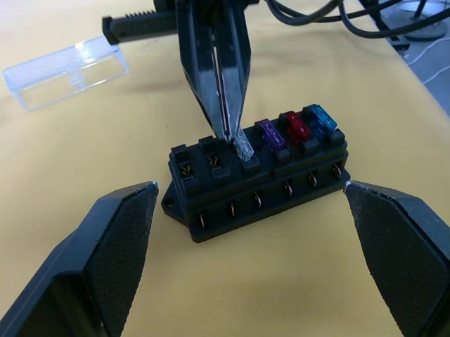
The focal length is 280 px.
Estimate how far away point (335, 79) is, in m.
0.228
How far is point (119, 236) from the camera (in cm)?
7.1
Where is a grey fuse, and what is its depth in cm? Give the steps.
Pixel: (244, 149)
Opposite edges: (236, 134), (249, 160)
Apparent span = √((249 - 236)² + (160 - 134)²) = 29 px
Physical span ≈ 1.5 cm
Depth = focal length · physical span / apparent span = 280 · 1.5 / 29 = 14.5 cm
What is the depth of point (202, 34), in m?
0.130
